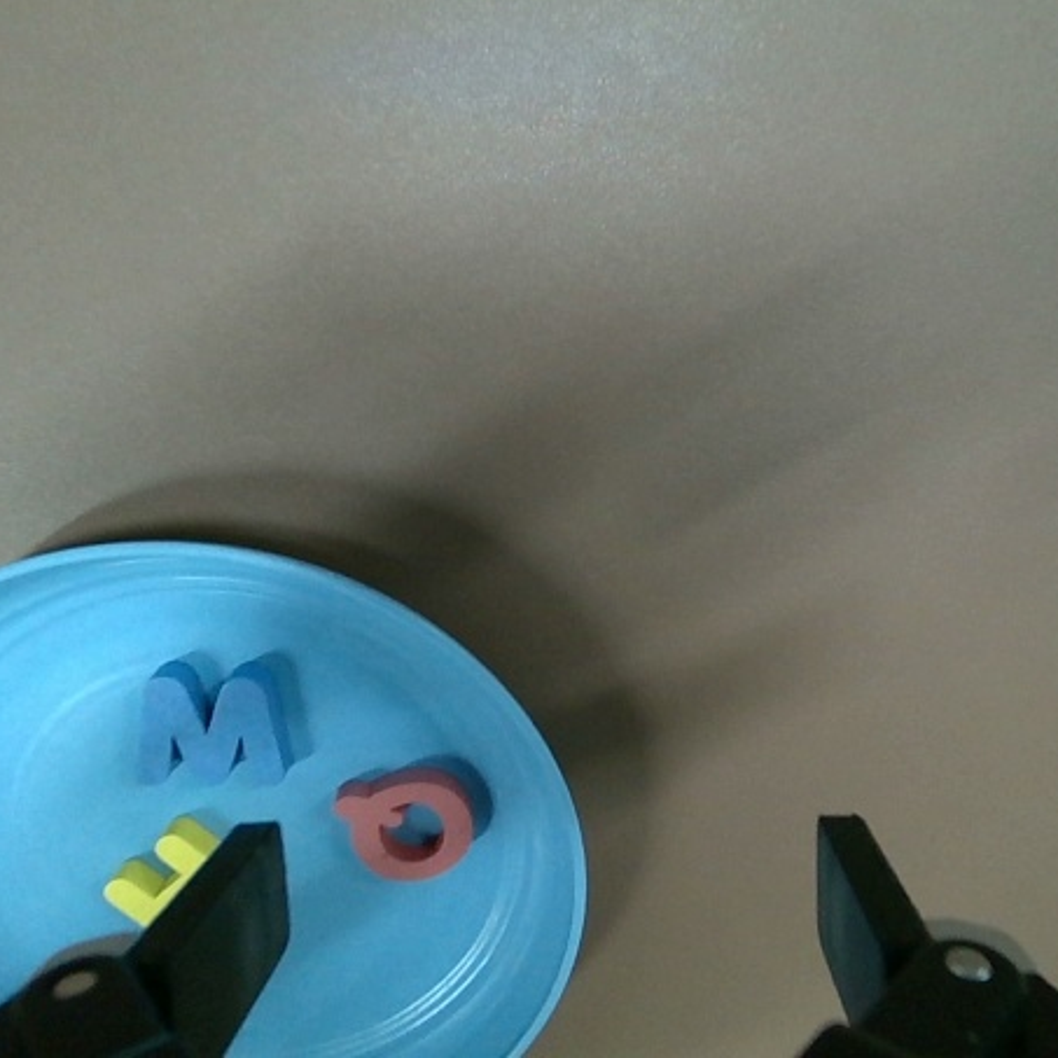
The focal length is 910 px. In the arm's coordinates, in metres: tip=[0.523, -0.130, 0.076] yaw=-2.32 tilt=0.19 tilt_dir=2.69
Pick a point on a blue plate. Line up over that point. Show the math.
Blue plate: at (8, 802)
Spot straight below the gripper: (550, 633)
Error right in the image ≈ -0.147 m
Error up in the image ≈ -0.041 m
Image right, in the arm's axes = (cos(yaw), sin(yaw)) = (cos(-2.32), sin(-2.32)) = (-0.681, -0.732)
Image up, in the arm's axes = (-sin(yaw), cos(yaw)) = (0.732, -0.681)
Move = error right * image right + error up * image up = -0.147 * (-0.681, -0.732) + (-0.041) * (0.732, -0.681) = (0.070, 0.136) m
Goal = tip + move = (0.523, -0.130) + (0.070, 0.136) = (0.593, 0.006) m
Length of the move = sqrt(0.070^2 + 0.136^2) = 0.153 m
Lined up before moving (within 0.02 m)? 0.153 >= 0.02, so no
